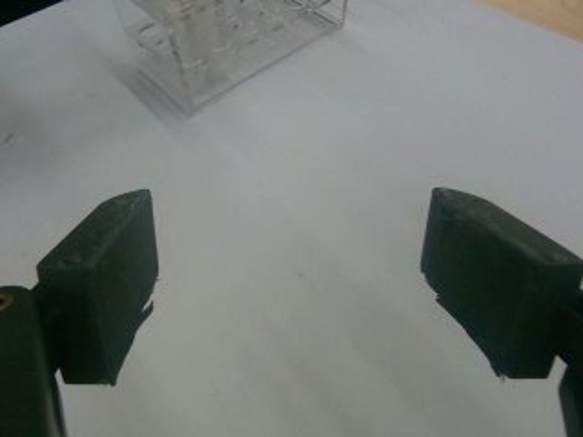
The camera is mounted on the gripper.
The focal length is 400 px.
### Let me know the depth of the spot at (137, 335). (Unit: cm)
19.1 cm

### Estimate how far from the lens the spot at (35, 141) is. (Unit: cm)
26.6 cm

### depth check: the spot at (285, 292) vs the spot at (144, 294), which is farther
the spot at (285, 292)

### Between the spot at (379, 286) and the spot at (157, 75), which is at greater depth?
the spot at (157, 75)

